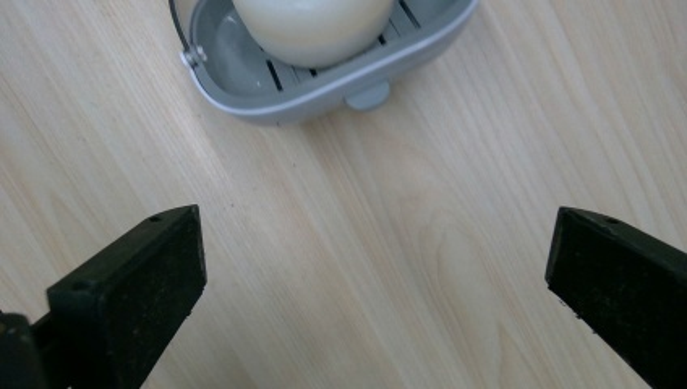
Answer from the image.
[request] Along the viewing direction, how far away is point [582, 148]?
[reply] 20.8 cm
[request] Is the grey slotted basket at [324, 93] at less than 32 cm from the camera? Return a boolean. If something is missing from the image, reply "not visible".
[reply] true
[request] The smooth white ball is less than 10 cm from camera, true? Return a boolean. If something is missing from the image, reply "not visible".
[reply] false
